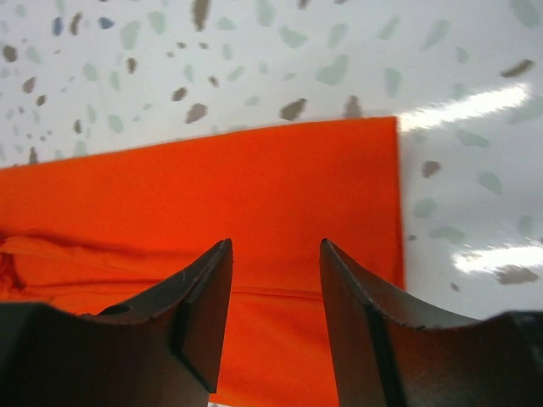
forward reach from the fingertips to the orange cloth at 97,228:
0.096 m
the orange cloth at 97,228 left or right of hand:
left
